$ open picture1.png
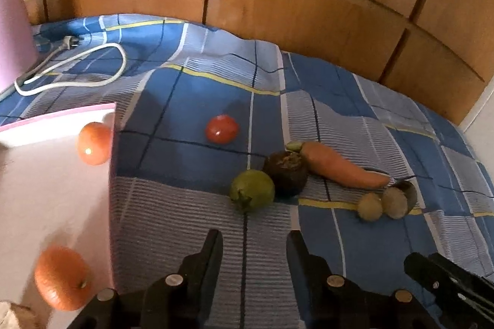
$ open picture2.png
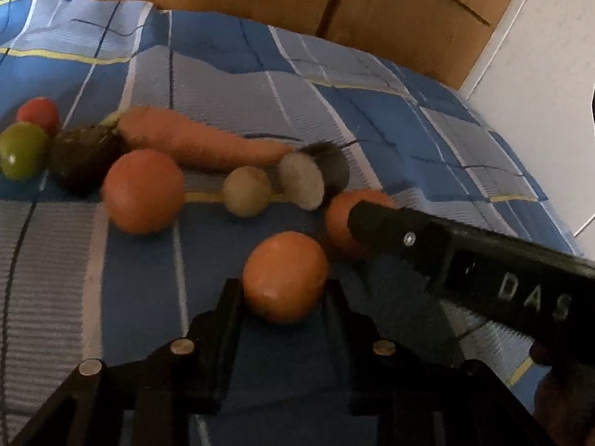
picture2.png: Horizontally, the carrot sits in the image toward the left.
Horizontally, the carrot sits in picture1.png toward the right.
